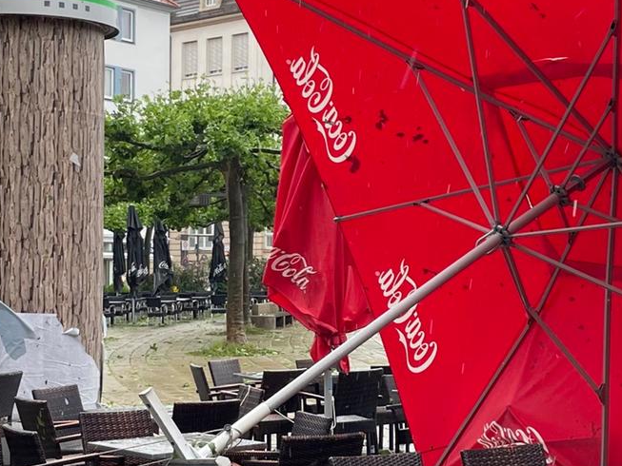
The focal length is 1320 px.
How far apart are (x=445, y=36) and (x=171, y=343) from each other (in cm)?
2240

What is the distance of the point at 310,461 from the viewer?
6.72 metres

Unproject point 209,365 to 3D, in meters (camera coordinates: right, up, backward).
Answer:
(-1.00, -1.30, -12.90)

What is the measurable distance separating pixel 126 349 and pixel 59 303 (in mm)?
15385

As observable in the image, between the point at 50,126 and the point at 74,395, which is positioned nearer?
the point at 74,395

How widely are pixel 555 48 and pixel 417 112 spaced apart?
1.07 m

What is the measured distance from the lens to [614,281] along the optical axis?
645 centimetres

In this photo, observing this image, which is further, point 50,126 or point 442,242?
point 50,126

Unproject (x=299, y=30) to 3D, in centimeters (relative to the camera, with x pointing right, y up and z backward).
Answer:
(-6, 107, -702)

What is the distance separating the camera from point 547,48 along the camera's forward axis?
241 inches

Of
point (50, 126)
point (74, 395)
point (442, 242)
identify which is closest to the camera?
point (442, 242)

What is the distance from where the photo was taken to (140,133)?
90.5 feet

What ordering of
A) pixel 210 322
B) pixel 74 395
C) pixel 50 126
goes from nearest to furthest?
pixel 74 395
pixel 50 126
pixel 210 322

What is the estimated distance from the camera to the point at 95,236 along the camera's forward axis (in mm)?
11955

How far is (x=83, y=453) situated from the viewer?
782 cm

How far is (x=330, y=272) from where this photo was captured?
354 inches

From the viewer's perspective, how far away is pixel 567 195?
6.39 m

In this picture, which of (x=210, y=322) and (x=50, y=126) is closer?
(x=50, y=126)

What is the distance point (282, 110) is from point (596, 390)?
69.2 ft

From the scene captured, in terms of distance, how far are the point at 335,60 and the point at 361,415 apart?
471 centimetres

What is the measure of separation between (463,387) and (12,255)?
565cm

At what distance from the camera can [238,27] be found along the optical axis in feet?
228

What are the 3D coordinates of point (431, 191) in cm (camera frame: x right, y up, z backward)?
(64, 22, -708)
